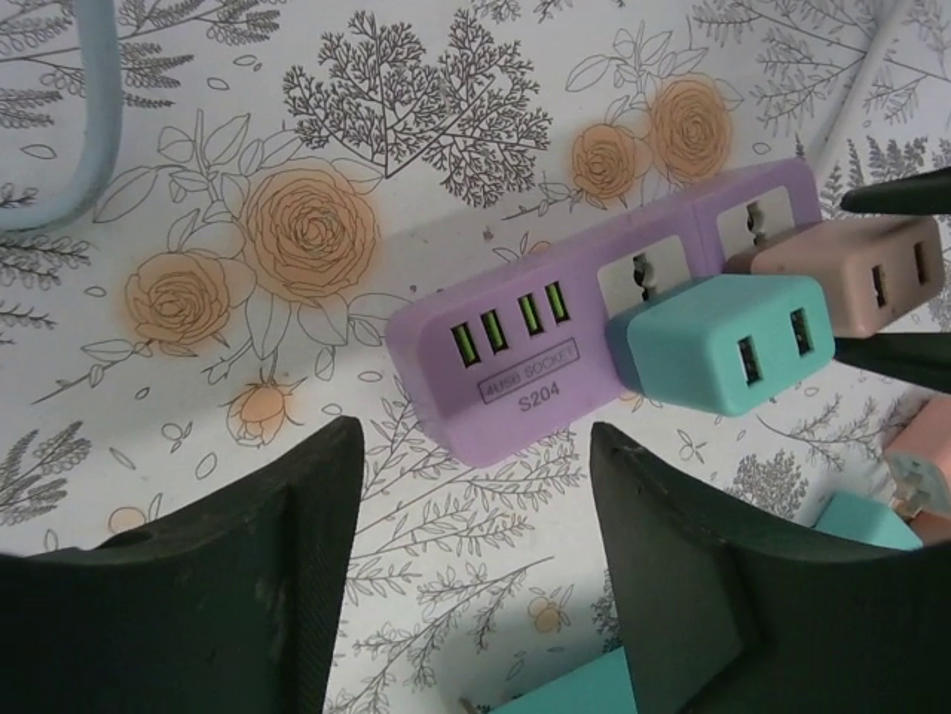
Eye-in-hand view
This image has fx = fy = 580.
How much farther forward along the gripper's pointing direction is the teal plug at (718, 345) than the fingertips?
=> Around 0.012 metres forward.
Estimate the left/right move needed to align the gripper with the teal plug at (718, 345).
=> Best guess: 0.059 metres right.
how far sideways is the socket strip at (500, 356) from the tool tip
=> 0.007 metres right or so.
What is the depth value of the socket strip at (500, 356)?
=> The camera is 0.169 metres from the socket strip at (500, 356).
